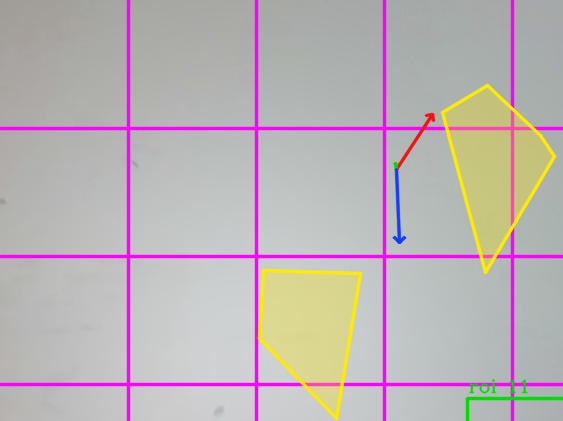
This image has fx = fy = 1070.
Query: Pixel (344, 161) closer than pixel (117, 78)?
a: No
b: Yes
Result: b
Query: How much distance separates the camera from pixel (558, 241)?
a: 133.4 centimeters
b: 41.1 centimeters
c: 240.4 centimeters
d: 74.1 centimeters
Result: b
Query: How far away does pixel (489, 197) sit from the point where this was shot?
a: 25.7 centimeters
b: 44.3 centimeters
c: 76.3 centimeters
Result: b
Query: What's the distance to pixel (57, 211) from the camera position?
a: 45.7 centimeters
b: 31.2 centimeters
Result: a
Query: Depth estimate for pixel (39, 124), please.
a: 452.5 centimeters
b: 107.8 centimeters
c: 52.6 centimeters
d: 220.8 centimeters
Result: c
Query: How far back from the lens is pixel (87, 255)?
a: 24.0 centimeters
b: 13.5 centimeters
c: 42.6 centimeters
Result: c
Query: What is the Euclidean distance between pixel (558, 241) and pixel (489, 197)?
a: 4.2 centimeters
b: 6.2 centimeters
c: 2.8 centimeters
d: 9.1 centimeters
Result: a
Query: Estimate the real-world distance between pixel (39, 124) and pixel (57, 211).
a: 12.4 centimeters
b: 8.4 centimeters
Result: b
